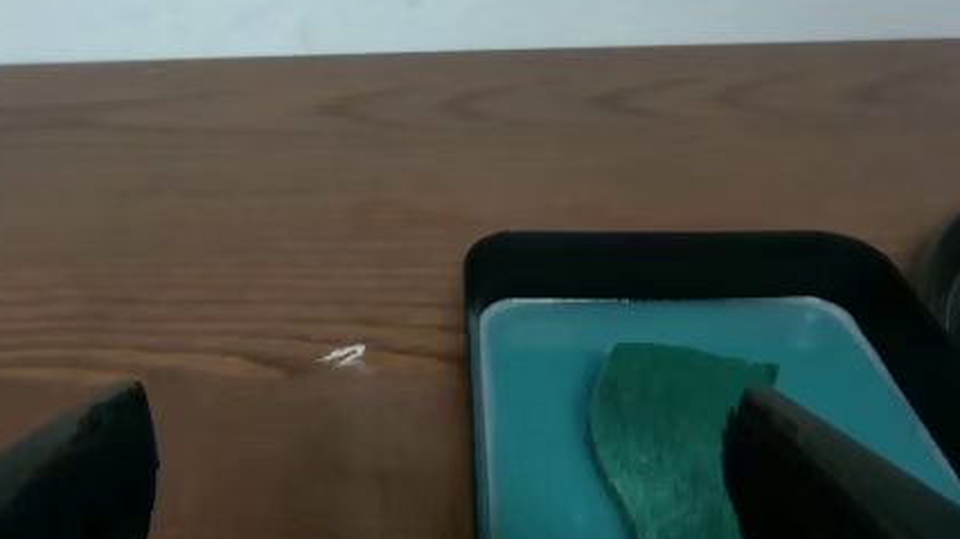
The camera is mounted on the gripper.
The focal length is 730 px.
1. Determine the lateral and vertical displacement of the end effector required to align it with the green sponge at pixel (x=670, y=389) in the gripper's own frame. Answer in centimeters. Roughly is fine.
right by 8 centimeters, down by 12 centimeters
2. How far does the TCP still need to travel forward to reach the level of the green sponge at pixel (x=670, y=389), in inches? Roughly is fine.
approx. 5 inches
